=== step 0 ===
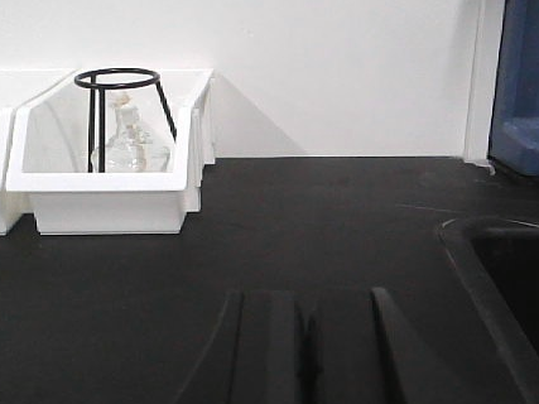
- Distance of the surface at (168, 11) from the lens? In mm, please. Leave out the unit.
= 717
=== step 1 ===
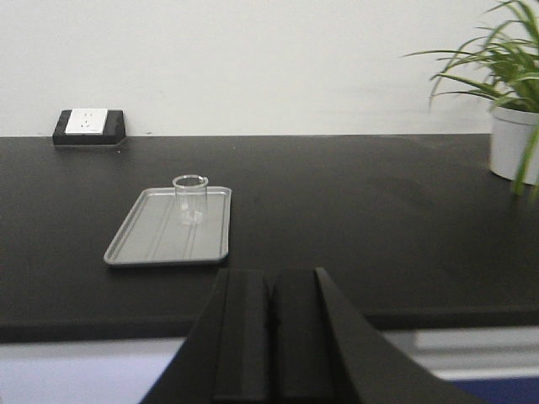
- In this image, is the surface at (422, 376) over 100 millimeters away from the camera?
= nope
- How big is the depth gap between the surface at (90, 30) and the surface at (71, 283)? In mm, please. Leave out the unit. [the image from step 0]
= 215
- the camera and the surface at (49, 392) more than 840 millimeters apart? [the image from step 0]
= nope
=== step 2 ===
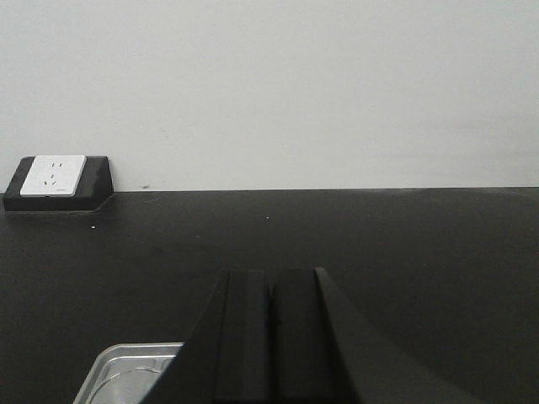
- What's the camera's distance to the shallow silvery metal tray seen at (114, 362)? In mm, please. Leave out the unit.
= 360
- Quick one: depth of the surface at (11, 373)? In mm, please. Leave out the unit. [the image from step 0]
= 414
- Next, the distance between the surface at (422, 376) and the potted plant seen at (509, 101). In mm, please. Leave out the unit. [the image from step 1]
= 804
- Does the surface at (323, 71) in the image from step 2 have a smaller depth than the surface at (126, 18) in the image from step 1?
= yep
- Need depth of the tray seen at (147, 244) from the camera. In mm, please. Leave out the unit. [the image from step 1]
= 538
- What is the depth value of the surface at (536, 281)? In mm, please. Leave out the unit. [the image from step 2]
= 479
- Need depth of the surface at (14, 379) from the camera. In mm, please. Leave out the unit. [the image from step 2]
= 348
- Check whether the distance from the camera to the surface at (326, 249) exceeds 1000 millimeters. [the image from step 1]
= nope
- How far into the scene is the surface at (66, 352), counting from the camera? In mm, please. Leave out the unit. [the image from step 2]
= 379
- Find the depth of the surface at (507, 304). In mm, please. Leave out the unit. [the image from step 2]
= 438
